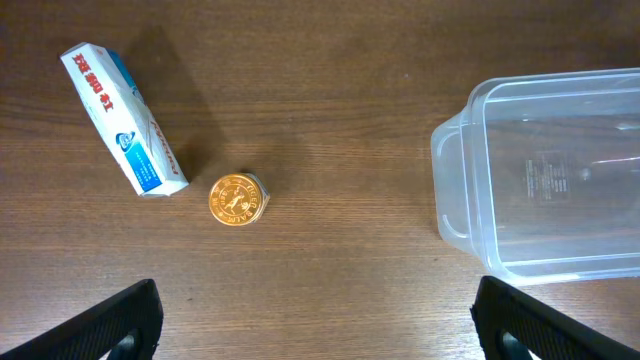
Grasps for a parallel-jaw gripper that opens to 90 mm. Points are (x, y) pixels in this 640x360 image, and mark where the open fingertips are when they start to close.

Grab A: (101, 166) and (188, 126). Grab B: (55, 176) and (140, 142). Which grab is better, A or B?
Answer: A

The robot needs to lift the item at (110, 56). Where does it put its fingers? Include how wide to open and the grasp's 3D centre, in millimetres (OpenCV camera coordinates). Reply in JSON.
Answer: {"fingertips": [[91, 130], [187, 148]], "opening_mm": 81, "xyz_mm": [-152, -35, 269]}

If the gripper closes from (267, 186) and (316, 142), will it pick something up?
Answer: No

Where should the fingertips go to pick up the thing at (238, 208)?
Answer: [[242, 164], [243, 235]]

